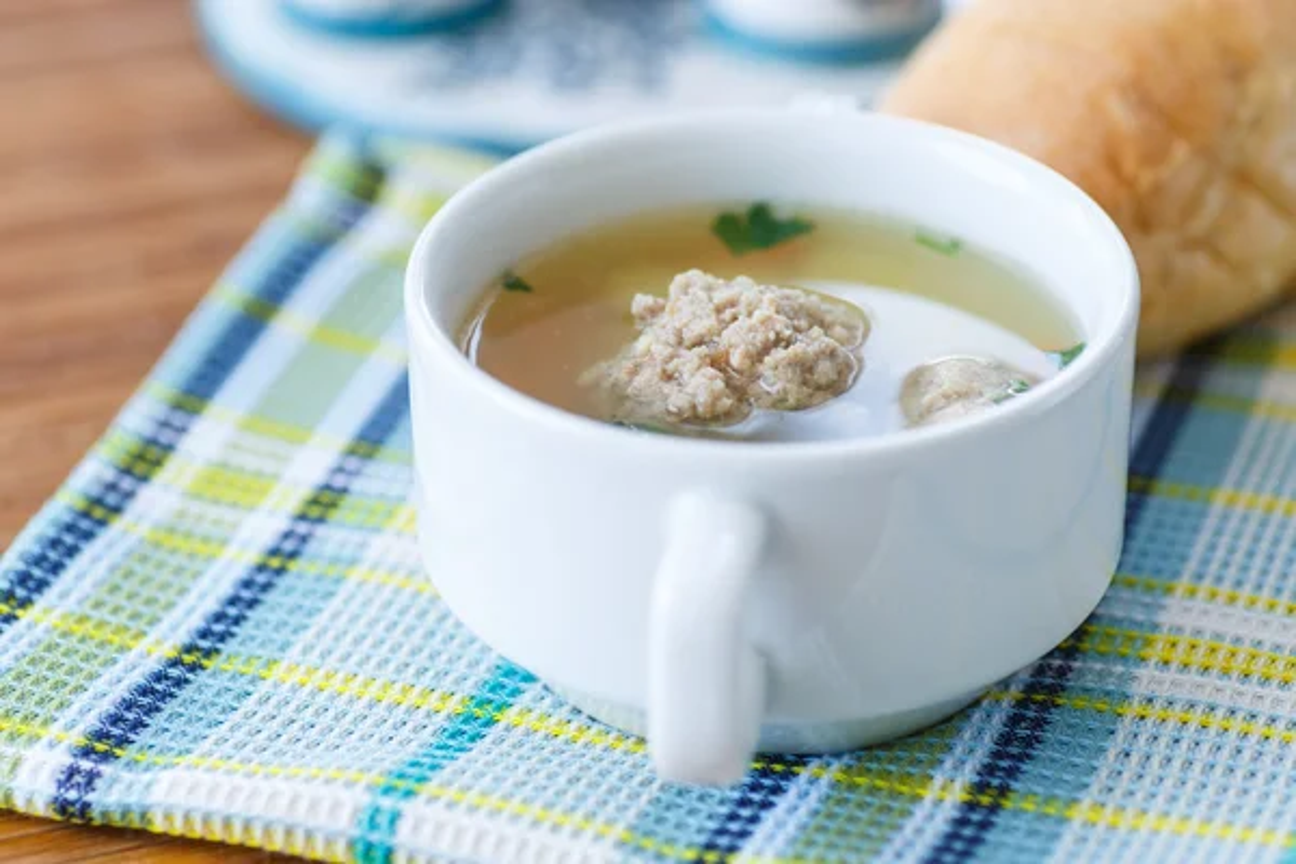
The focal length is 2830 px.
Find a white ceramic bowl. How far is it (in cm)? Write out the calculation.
Position in the image: (770, 525)
Endpoints: (420, 487), (1126, 441)
Size in pixels = √((1126 − 420)² + (487 − 441)²) = 707 px
Actual size ≈ 10.1 cm
Depth = focal length × actual size / size in pixels = 2830 × 10.1 / 707 = 40.4 cm
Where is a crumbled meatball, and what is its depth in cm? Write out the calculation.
Position in the image: (729, 353)
Endpoints: (582, 376), (867, 331)
Size in pixels = √((867 − 582)² + (376 − 331)²) = 289 px
Actual size ≈ 4.4 cm
Depth = focal length × actual size / size in pixels = 2830 × 4.4 / 289 = 43.1 cm
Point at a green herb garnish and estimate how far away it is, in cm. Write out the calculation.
Position in the image: (757, 230)
Endpoints: (711, 230), (813, 225)
Size in pixels = √((813 − 711)² + (230 − 225)²) = 102 px
Actual size ≈ 1.7 cm
Depth = focal length × actual size / size in pixels = 2830 × 1.7 / 102 = 47.2 cm
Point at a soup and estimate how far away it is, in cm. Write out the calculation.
Position in the image: (787, 277)
Endpoints: (471, 320), (1076, 329)
Size in pixels = √((1076 − 471)² + (329 − 320)²) = 605 px
Actual size ≈ 9.7 cm
Depth = focal length × actual size / size in pixels = 2830 × 9.7 / 605 = 45.4 cm
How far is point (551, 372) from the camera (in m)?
0.441
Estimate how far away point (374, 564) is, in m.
0.479
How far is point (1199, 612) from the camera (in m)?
0.459
